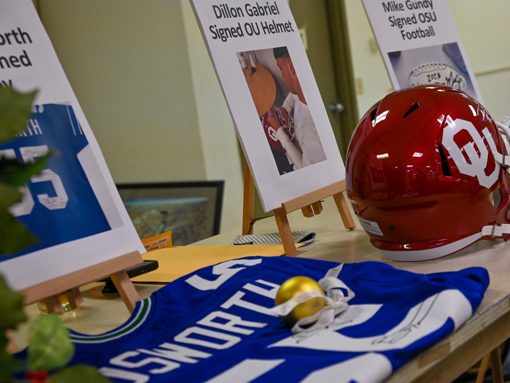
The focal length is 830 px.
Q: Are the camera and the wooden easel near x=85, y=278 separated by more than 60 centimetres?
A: Yes.
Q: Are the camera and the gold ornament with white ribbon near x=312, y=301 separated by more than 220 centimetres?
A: No.
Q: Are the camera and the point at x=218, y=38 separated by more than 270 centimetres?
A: No.
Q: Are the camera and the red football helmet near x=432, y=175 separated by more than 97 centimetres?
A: Yes.
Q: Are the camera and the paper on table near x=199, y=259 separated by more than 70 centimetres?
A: Yes.
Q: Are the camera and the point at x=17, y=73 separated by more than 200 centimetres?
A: No.
